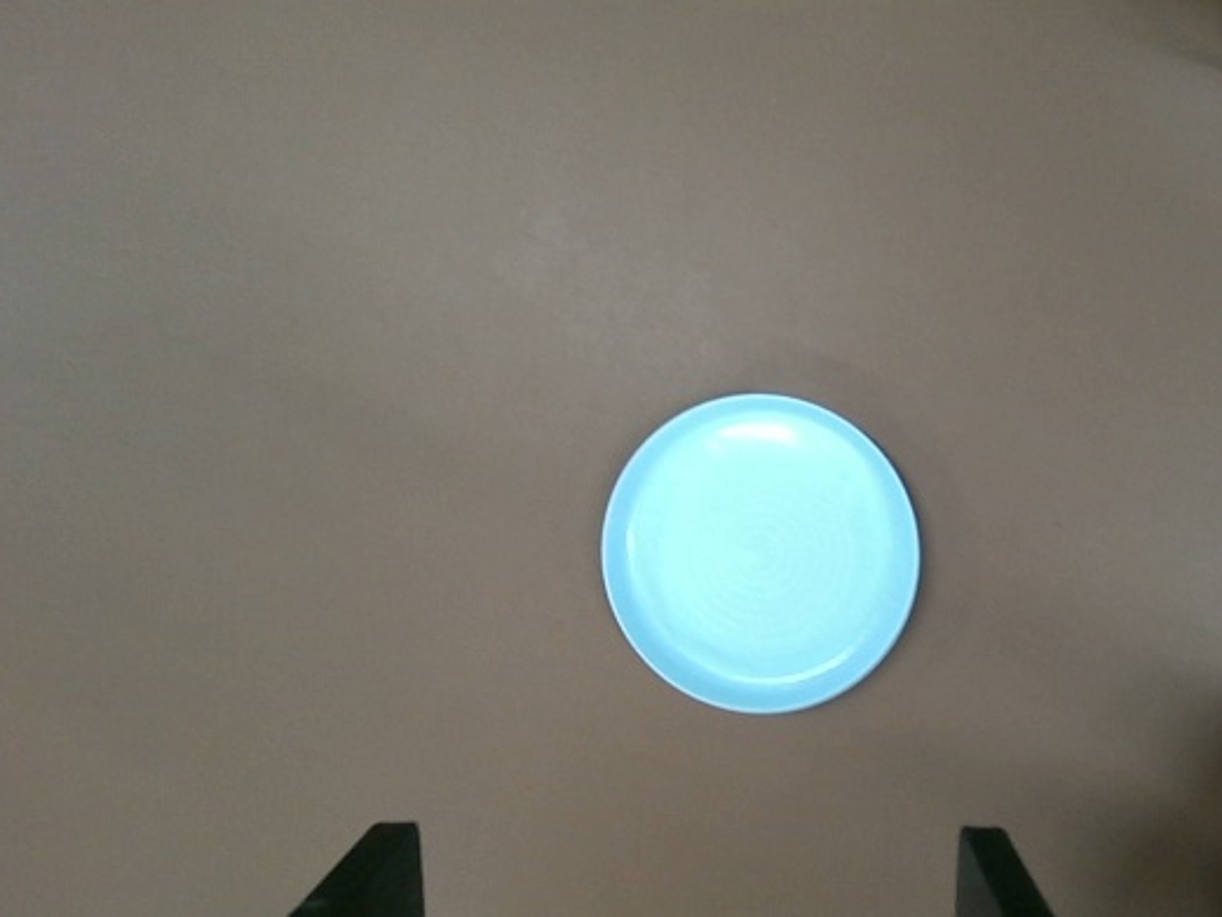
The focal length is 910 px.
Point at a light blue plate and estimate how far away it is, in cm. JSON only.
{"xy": [763, 545], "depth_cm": 54.4}
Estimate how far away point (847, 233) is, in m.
0.529
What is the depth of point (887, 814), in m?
0.548
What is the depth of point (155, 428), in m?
0.608
